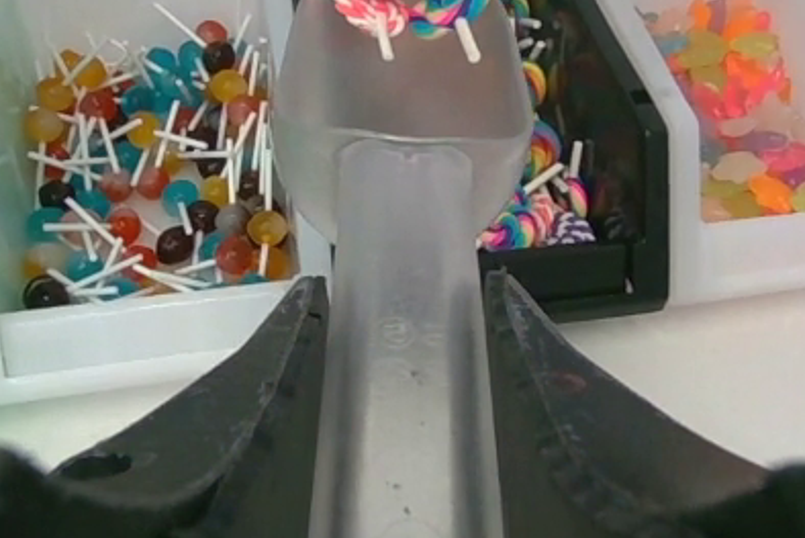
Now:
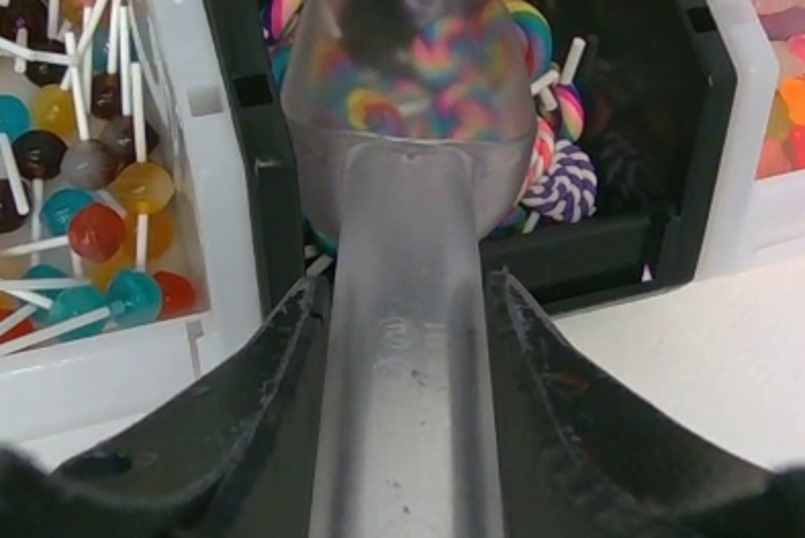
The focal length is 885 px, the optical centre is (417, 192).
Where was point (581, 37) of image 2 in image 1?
[579, 140]
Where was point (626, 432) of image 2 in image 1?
on the gripper
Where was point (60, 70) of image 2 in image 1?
[221, 163]
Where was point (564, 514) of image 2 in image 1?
on the gripper
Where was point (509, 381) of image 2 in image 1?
on the gripper
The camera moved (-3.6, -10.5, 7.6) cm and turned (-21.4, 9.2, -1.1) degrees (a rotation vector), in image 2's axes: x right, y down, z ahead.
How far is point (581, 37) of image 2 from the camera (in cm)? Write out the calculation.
Match in image 1: (579, 140)
Lens distortion: small
With the camera's turn undone = (579, 140) rotated by (21.4, -9.2, 1.1) degrees = (447, -211)
Parallax in y = -211 - 37 = -248 px
Pixels from centre = -211 - 192 = -403 px
Depth = (focal length * move down - pixels from centre * move ahead) / parallax = (885 * (-10.5) - (-403) * 7.6) / (-248) = (-9292.5 - (-3062.8)) / (-248) = -6229.7 / (-248) = 25.1 cm
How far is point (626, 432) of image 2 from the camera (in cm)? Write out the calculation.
Match in image 1: it moves with the camera, so can't triangulate
Depth by eye ~ 8.4 cm
